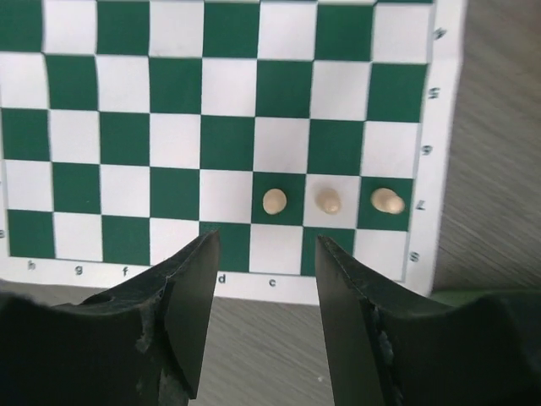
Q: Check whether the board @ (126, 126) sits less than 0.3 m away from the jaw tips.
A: yes
